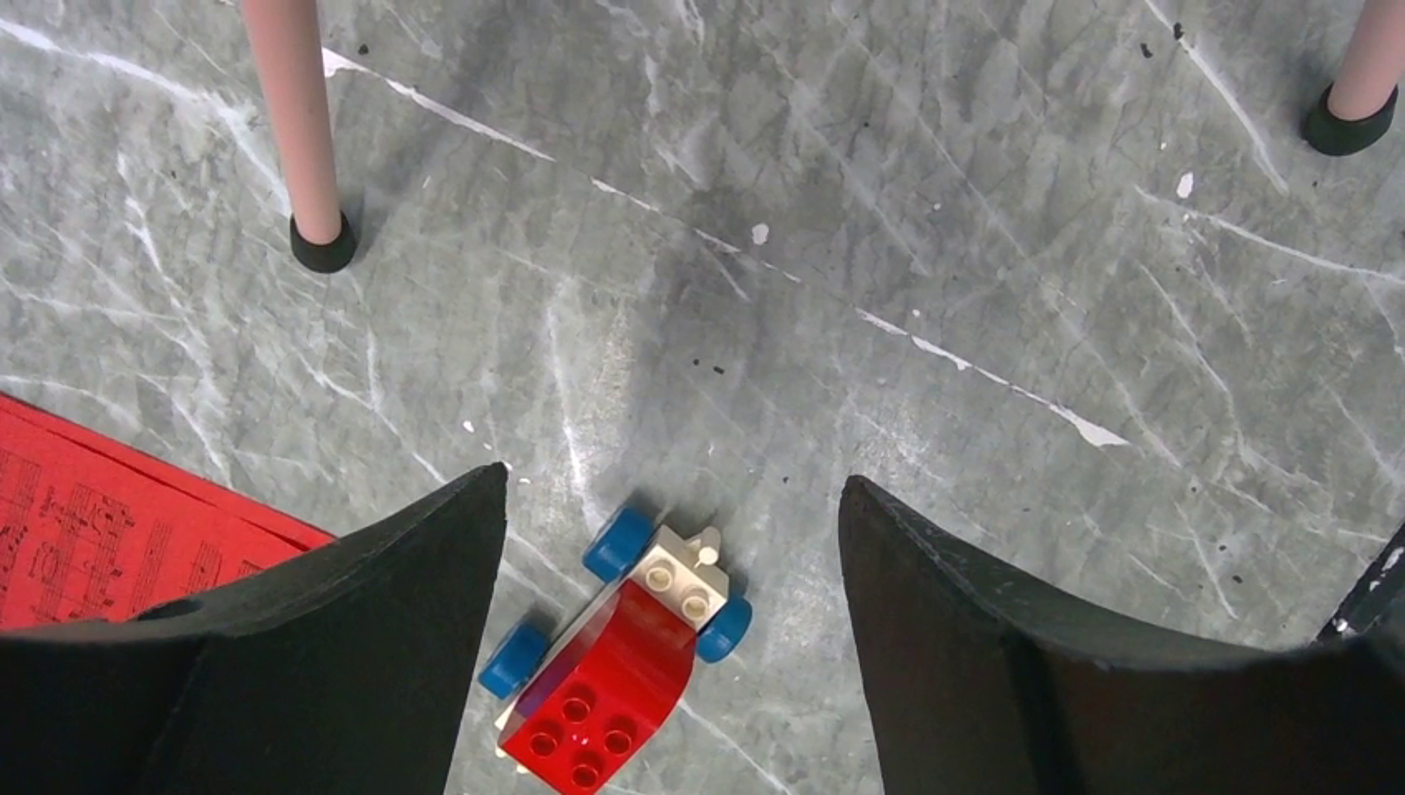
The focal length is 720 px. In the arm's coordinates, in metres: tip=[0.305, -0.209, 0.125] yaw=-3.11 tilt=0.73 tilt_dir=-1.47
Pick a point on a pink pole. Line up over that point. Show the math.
Pink pole: at (1372, 67)
Going straight down, the gripper lands at: (706, 400)
Error right in the picture: about 0.185 m
Error up in the picture: about 0.102 m
Picture right, in the arm's axes = (cos(yaw), sin(yaw)) = (cos(-3.11), sin(-3.11)) = (-1.000, -0.032)
Picture up, in the arm's axes = (-sin(yaw), cos(yaw)) = (0.032, -1.000)
Move = error right * picture right + error up * picture up = 0.185 * (-1.000, -0.032) + 0.102 * (0.032, -1.000) = (-0.182, -0.108) m
New position = tip + move = (0.305, -0.209) + (-0.182, -0.108) = (0.123, -0.317) m
Length of the move = sqrt((-0.182)^2 + (-0.108)^2) = 0.212 m
Lined up before moving (within 0.02 m)? 0.212 >= 0.02, so no
